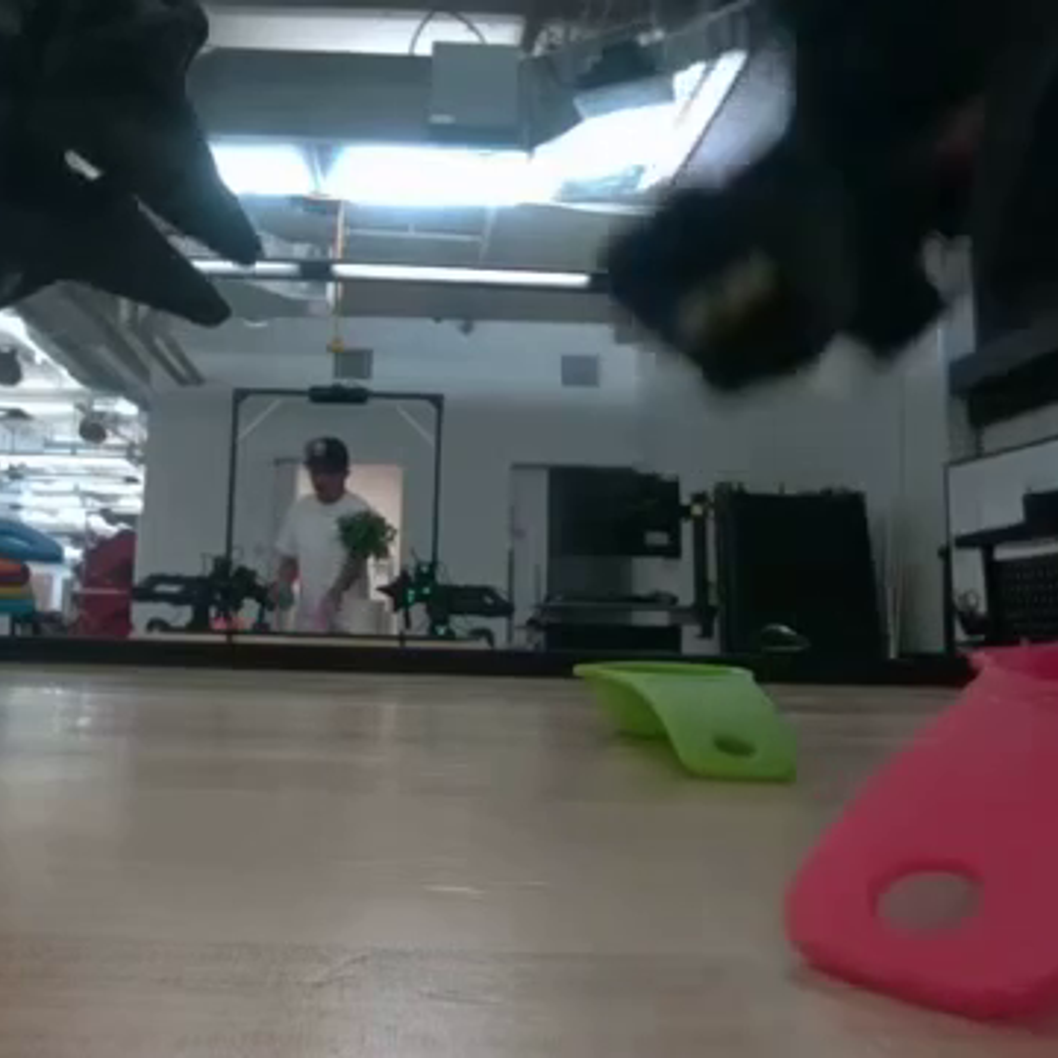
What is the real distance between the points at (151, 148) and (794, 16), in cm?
18.0
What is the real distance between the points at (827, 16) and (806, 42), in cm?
0.7
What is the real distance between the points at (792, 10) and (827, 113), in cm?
2.6
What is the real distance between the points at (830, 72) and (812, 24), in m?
0.012
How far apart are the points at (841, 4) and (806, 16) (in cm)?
0.8
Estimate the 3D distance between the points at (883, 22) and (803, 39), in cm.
1.8
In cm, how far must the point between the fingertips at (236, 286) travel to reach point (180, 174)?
3.9
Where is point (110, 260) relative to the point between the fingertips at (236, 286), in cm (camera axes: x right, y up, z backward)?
-4.2, 0.9, 0.1
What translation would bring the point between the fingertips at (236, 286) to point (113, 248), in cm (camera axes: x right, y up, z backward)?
-4.2, 1.4, -0.3
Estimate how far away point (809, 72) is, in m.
0.235
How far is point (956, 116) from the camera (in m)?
0.215
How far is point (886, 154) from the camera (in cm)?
24.0
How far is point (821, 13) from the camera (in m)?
0.225
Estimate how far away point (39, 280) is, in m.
0.387
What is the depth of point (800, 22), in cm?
22.8
